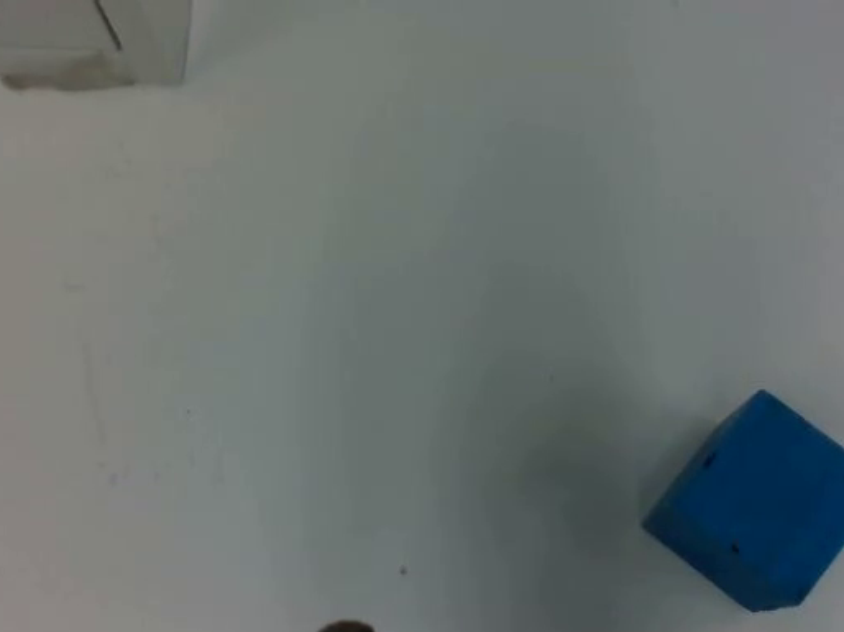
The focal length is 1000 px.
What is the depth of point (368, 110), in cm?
40.1
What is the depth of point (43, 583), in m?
0.358
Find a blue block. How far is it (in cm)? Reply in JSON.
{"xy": [764, 499], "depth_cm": 30.8}
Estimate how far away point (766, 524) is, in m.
0.306
